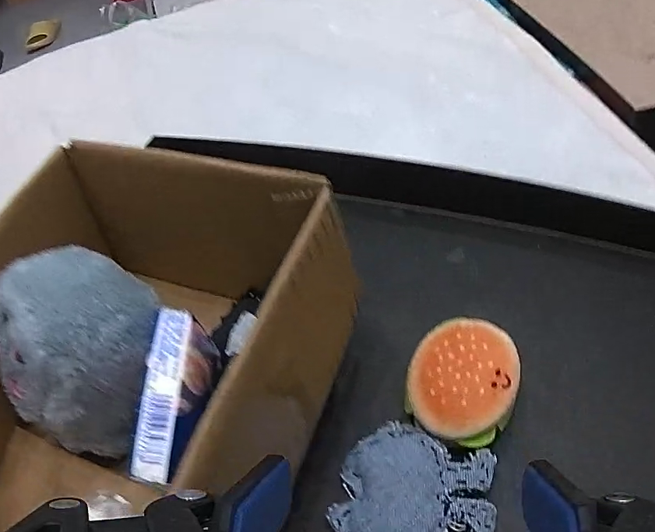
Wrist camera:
Camera distance of the point at column 61, row 272 in millimeters? Leave out the unit.
Answer: 225
How far away from the viewer does the point at column 552, row 41 sit in millimeters? Leave out the unit.
Answer: 476
How far does the point at column 167, row 305 lie from the point of view of this shot in millimeters? Leave out the unit.
Answer: 314
Answer this for the image: the point at column 236, row 169 closer to the camera than the point at column 573, row 20? True or false?
Answer: True.
Compute the norm of the vector from the point at column 167, row 305 to the point at column 573, row 20. Answer in millimeters. Leave out the unit.
Answer: 499
Give me the depth of the point at column 466, row 347. Answer in millimeters. Leave out the unit.
Answer: 251
Report the depth value at the point at column 495, row 219. Answer in millimeters. Leave out the unit.
Answer: 336
What's the straight distance from the point at column 466, row 347 over to the point at column 495, row 219 in millimeters? Leave out the unit.
Answer: 114
